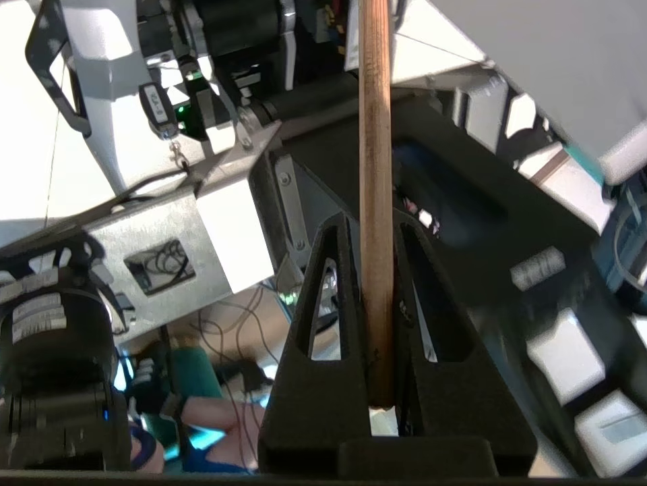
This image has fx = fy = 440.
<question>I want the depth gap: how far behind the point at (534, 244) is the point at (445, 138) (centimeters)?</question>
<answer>8.9 cm.</answer>
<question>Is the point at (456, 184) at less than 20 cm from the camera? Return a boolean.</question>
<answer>False</answer>
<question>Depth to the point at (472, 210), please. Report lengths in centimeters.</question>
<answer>34.6 cm.</answer>
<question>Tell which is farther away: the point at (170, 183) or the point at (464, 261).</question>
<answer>The point at (170, 183).</answer>
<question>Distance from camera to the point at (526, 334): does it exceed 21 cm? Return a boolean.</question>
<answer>True</answer>
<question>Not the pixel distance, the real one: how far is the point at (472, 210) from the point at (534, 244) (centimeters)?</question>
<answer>6.0 cm.</answer>
